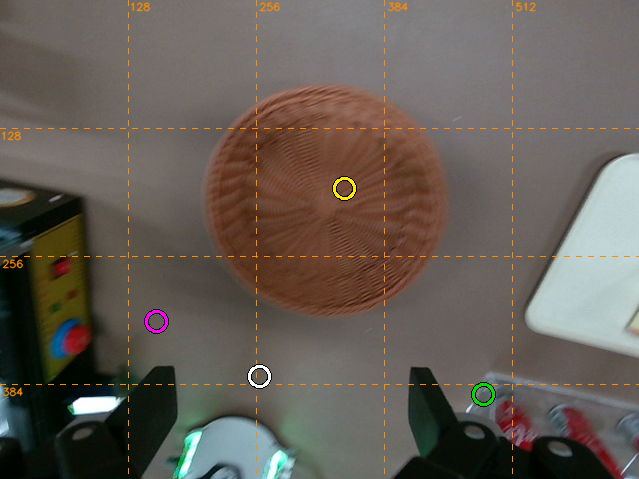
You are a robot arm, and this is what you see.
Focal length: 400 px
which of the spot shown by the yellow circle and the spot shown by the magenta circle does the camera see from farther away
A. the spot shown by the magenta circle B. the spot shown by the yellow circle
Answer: A
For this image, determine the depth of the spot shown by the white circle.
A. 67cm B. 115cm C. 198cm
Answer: A
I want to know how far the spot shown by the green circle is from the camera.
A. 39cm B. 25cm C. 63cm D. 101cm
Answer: C
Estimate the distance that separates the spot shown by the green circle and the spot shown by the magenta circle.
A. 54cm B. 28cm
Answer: A
